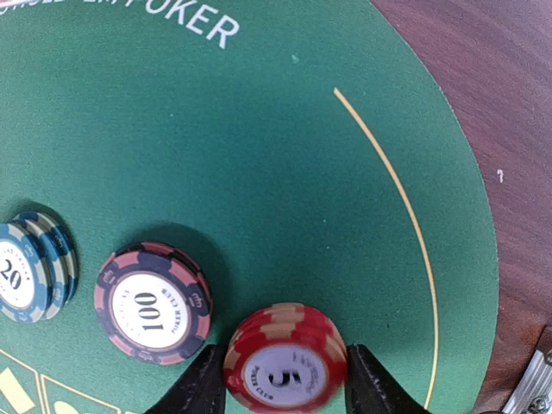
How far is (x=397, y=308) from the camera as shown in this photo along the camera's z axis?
0.100 metres

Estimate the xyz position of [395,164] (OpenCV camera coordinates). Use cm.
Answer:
(4.0, -1.4, 9.6)

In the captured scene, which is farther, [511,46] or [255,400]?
[511,46]

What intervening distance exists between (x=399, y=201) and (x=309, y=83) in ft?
0.167

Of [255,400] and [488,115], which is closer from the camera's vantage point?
[255,400]

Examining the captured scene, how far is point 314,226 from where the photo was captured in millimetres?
94

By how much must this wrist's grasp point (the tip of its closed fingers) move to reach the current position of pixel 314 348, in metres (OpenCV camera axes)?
(0.008, -0.013, -0.015)

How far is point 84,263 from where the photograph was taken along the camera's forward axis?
0.288ft

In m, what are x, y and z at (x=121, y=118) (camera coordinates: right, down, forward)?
(-0.053, -0.029, 0.085)

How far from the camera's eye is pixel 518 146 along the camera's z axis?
0.341 feet

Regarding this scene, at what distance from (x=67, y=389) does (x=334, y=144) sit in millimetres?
154

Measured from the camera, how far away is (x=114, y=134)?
0.086 m

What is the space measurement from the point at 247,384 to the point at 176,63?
0.347 ft

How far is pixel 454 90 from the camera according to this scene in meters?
0.098

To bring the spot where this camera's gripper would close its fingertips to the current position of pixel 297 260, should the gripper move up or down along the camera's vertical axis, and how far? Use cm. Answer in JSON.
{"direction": "up", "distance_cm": 3.7}

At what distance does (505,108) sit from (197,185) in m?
0.136

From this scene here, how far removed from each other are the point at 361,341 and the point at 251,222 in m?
0.061

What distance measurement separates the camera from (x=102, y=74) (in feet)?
0.273

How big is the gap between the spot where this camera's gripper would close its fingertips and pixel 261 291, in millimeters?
27

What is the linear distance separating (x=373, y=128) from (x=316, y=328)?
6.7 cm

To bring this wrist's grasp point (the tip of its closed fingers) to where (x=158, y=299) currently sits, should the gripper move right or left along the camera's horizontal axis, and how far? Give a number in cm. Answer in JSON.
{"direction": "left", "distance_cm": 3.9}

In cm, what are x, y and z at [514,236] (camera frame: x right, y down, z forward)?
(11.0, 1.5, 10.6)

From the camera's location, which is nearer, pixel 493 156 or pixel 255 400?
pixel 255 400

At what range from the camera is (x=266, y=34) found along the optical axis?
0.088 meters

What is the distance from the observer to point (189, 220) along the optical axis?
90 millimetres
